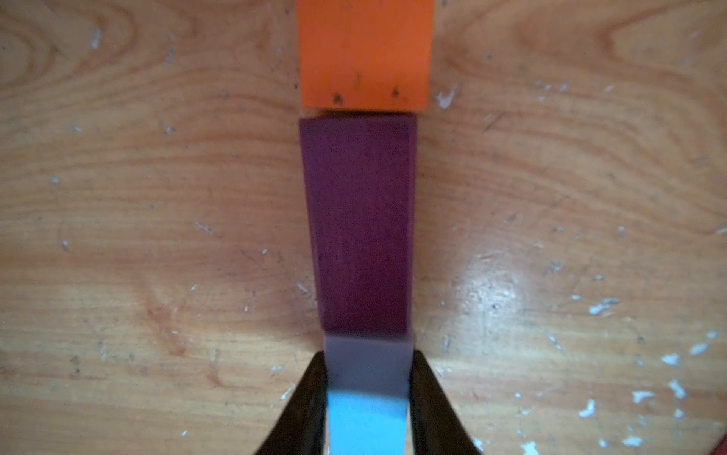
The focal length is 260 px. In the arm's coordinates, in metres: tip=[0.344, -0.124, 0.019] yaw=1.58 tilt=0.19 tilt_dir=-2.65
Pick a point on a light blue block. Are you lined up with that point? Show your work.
Light blue block: pixel (365, 417)
Spot straight below the gripper: (368, 363)
Error right in the picture ≈ 0.000 m
Error up in the picture ≈ -0.011 m
Picture right, in the arm's axes = (cos(yaw), sin(yaw)) = (cos(1.58), sin(1.58)) = (-0.009, 1.000)
Picture up, in the arm's axes = (-sin(yaw), cos(yaw)) = (-1.000, -0.009)
Move = error right × picture right + error up × picture up = 0.000 × (-0.009, 1.000) + (-0.011) × (-1.000, -0.009) = (0.011, 0.000) m
New position = tip + move = (0.344, -0.124) + (0.011, 0.000) = (0.355, -0.124) m
Distance to move = √(0.011² + 0.000²) = 0.011 m
Lined up (within 0.02 m)? 0.011 < 0.02, so yes
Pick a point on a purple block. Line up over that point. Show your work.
Purple block: pixel (362, 220)
Spot straight below the gripper: (368, 363)
Error right in the picture ≈ 0.001 m
Error up in the picture ≈ 0.057 m
Picture right, in the arm's axes = (cos(yaw), sin(yaw)) = (cos(1.58), sin(1.58)) = (-0.009, 1.000)
Picture up, in the arm's axes = (-sin(yaw), cos(yaw)) = (-1.000, -0.009)
Move = error right × picture right + error up × picture up = 0.001 × (-0.009, 1.000) + 0.057 × (-1.000, -0.009) = (-0.057, 0.000) m
New position = tip + move = (0.344, -0.124) + (-0.057, 0.000) = (0.287, -0.124) m
Distance to move = √((-0.057)² + 0.000²) = 0.057 m
Lined up to begin with (within 0.02 m)? 0.057 ≥ 0.02, so no
